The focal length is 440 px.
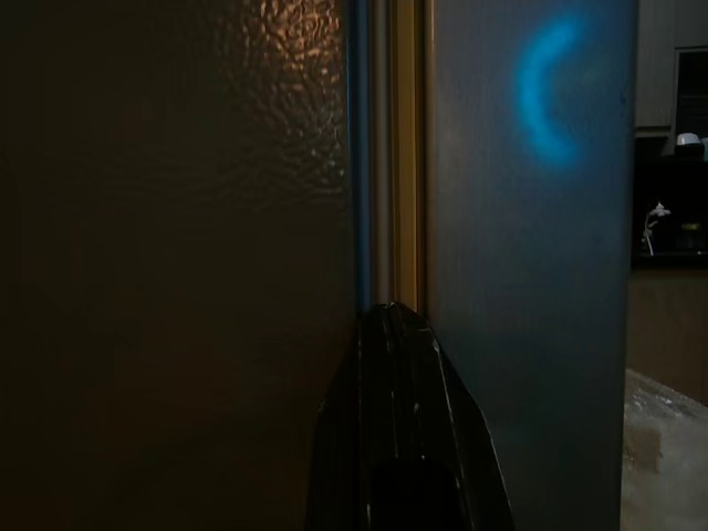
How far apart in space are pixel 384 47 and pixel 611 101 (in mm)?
48

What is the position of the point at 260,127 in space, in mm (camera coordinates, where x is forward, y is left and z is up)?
(97, 21, 31)

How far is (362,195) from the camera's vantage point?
9.6 centimetres

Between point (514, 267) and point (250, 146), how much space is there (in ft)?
0.208

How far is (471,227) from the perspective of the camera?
0.315 feet

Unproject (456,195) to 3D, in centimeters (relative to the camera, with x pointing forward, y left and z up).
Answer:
(9.6, -2.1, 1.6)

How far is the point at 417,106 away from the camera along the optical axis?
94mm

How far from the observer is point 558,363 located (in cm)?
9.7

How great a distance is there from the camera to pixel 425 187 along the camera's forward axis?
3.78 inches

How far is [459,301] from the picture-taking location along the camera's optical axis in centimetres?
9.7

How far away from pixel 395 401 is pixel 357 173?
0.049 meters

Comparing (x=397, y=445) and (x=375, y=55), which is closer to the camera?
(x=397, y=445)

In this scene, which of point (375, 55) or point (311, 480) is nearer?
point (311, 480)

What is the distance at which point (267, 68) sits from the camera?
0.094 m

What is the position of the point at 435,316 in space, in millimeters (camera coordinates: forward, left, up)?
(98, -17, -11)

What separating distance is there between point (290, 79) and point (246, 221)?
0.032 metres

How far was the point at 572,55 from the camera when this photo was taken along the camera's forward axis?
8.9cm

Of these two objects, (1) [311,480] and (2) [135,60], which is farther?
(2) [135,60]

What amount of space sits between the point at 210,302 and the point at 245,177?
0.029 m

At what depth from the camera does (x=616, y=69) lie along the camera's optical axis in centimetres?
8.9
